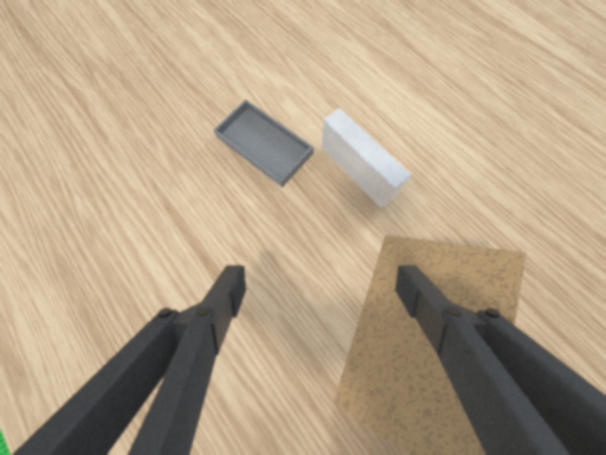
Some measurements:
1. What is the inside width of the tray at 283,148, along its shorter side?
~1.4 in
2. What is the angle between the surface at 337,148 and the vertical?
~0 deg
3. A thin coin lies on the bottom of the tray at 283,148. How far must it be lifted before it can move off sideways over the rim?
~0.3 in
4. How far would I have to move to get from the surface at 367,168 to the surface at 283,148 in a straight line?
~3.0 in
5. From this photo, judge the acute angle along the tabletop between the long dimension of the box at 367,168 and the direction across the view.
~50 deg
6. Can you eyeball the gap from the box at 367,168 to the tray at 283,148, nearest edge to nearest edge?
~0.3 in
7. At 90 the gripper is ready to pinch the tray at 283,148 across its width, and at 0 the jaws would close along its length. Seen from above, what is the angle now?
~40 deg
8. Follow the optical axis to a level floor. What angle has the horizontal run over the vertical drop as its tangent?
~16 deg
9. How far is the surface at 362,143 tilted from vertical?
~90 deg
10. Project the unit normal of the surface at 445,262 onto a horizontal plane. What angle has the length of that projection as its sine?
~37 deg
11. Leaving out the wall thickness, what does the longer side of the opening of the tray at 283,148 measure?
~2.8 in
